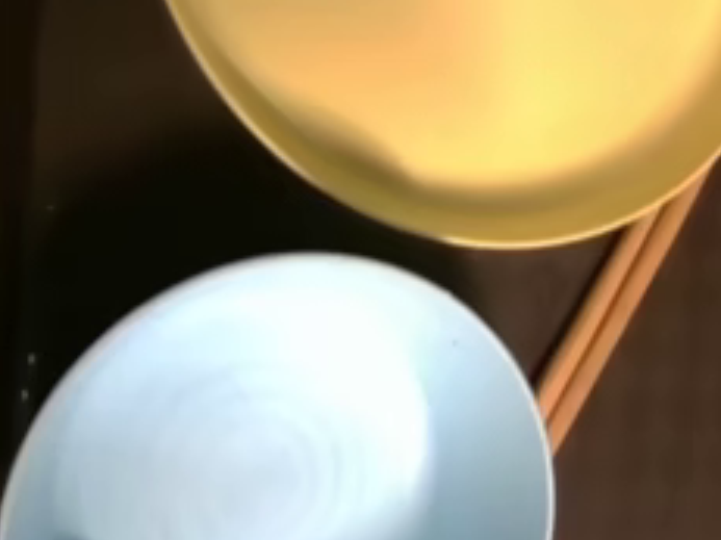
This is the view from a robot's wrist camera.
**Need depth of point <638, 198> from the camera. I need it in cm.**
26.5cm

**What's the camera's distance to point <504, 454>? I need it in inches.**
9.5in

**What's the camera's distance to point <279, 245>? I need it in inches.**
10.0in

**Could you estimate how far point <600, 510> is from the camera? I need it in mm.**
293mm

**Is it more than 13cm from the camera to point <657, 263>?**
yes

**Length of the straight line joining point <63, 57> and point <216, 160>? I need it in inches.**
1.6in

